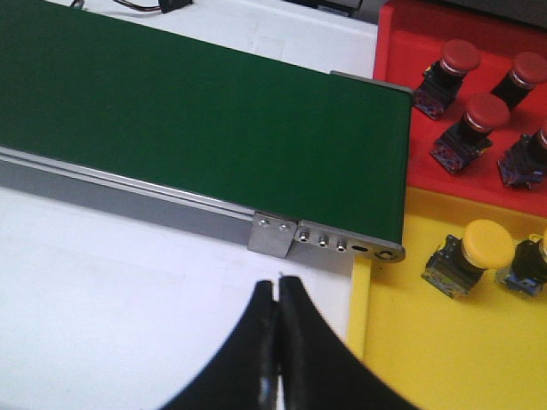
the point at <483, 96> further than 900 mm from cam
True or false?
false
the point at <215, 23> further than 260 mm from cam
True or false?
true
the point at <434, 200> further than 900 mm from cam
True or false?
false
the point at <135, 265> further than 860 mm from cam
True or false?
false
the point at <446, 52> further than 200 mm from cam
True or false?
true
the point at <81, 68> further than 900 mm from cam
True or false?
false
